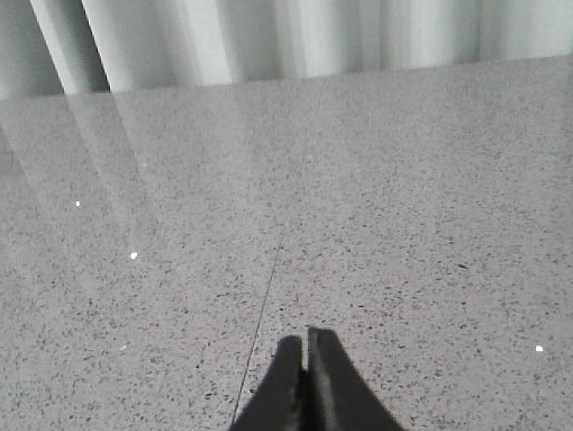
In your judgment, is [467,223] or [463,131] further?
[463,131]

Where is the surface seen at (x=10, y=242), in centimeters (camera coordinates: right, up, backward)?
(-21.9, -2.2, -44.9)

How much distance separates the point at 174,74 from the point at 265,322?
493 millimetres

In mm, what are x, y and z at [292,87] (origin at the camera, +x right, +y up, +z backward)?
(7, 148, -644)

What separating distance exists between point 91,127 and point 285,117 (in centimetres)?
22.1

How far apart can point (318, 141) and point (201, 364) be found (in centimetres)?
27.2

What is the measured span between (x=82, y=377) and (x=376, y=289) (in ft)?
0.586

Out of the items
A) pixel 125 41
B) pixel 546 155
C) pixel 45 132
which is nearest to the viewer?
pixel 546 155

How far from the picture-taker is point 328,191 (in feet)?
1.458

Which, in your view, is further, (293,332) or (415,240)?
(415,240)

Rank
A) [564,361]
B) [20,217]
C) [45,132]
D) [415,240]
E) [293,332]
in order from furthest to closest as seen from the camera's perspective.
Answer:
1. [45,132]
2. [20,217]
3. [415,240]
4. [293,332]
5. [564,361]

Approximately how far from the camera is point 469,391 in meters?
0.271

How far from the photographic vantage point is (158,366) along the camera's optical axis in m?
0.314

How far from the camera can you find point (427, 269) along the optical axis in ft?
1.148

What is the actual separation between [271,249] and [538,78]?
1.194 ft

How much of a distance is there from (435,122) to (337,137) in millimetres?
93

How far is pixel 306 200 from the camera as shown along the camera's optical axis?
1.437 feet

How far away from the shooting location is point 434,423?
25.9 centimetres

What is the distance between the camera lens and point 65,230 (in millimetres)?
451

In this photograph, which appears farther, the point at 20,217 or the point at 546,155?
the point at 20,217

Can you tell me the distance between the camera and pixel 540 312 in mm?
307

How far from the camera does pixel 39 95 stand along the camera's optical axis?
774mm

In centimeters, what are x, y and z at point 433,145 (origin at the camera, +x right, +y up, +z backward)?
(12.9, 6.1, -48.5)
